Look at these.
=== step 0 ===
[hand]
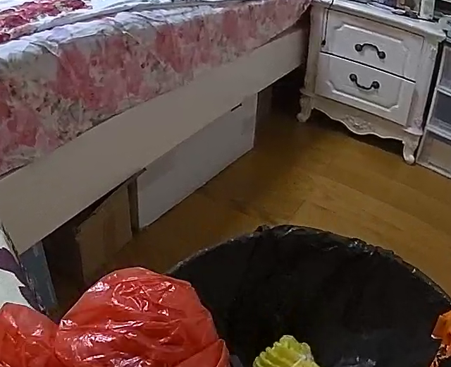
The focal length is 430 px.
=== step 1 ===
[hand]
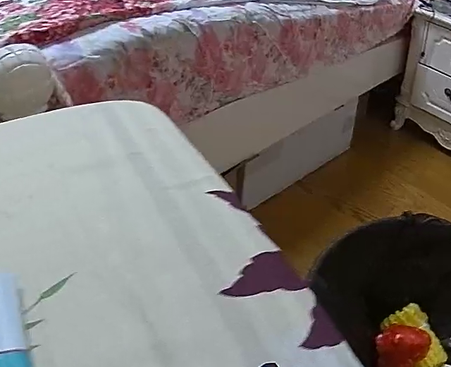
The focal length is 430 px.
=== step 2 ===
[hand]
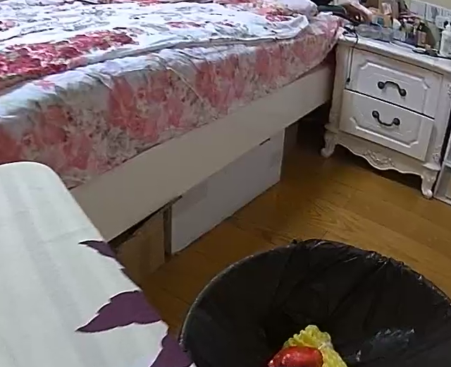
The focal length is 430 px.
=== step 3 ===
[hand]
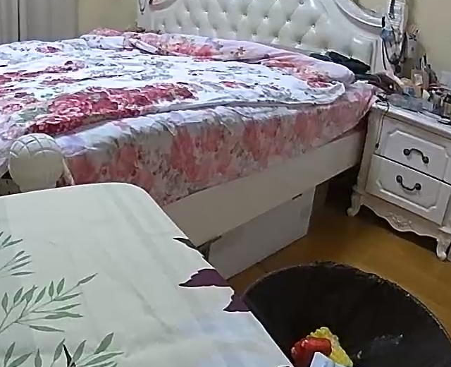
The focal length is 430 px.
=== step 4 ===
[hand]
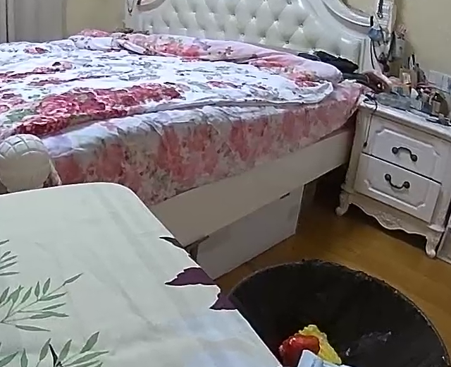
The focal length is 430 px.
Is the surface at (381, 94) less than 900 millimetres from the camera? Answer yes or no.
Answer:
No.
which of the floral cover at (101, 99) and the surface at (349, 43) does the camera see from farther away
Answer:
The surface at (349, 43).
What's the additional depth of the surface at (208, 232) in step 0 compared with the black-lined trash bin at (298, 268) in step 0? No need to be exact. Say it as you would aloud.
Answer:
Eight hundred seventy-one millimetres.
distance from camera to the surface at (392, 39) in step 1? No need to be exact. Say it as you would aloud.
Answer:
One thousand five hundred fourteen millimetres.
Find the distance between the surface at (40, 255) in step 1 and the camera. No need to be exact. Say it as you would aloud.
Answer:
Two hundred four millimetres.
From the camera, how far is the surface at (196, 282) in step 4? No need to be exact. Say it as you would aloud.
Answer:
Three hundred sixty-seven millimetres.
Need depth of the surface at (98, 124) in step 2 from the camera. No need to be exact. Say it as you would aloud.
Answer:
Seven hundred sixty-six millimetres.
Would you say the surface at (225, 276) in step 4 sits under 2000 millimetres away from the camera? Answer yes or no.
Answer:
Yes.
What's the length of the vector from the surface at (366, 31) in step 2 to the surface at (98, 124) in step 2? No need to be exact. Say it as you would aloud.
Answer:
One thousand four hundred thirteen millimetres.
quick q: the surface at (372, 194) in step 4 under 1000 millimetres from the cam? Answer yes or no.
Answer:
No.
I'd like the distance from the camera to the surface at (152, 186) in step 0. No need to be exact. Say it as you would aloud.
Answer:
One thousand one hundred forty-eight millimetres.
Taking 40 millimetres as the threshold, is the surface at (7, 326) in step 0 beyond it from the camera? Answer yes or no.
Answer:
Yes.
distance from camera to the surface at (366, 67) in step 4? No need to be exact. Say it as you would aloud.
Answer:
Two thousand one hundred seventy-four millimetres.
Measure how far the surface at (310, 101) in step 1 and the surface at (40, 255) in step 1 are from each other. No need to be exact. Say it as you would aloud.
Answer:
One thousand seventy millimetres.
